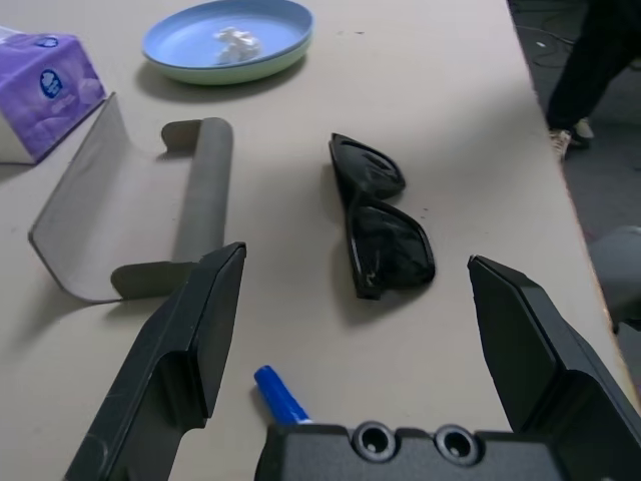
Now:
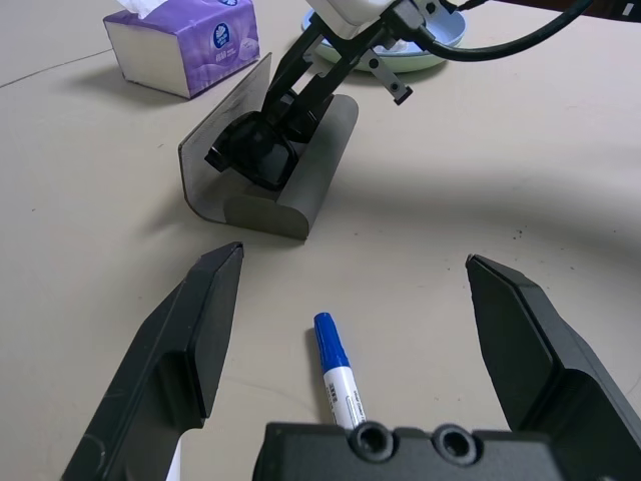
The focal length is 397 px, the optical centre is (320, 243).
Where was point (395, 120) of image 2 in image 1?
[271, 130]
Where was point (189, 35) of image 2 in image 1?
[8, 92]
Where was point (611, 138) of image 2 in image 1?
[472, 97]
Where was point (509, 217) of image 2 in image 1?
[411, 200]
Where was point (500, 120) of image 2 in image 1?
[372, 104]
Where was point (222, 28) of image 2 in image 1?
[49, 75]
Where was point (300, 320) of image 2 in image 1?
[239, 382]
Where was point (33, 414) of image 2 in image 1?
out of view
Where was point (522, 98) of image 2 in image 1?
[385, 77]
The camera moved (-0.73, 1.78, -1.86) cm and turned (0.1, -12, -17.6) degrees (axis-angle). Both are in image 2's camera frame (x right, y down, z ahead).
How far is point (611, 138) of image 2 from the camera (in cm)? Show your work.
In image 1: (472, 97)
Lens distortion: small
Without the rotation = (472, 97) rotated by (-0.1, 12, 17.6) degrees = (620, 153)
Parallax in y = 153 − 138 = 15 px
Pixels from centre = 153 − 243 = -90 px
Depth = (focal length × move down − pixels from centre × move ahead) / parallax = (397 × 1.78 − (-90) × (-1.86)) / 15 = (706.66 − 167.4) / 15 = 539.26 / 15 = 36.0 cm
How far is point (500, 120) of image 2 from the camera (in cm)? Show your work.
In image 1: (372, 104)
Lens distortion: small
Without the rotation = (372, 104) rotated by (-0.1, 12, 17.6) degrees = (502, 133)
Parallax in y = 133 − 120 = 13 px
Pixels from centre = 133 − 243 = -110 px
Depth = (focal length × move down − pixels from centre × move ahead) / parallax = (397 × 1.78 − (-110) × (-1.86)) / 13 = (706.66 − 204.6) / 13 = 502.06 / 13 = 38.6 cm
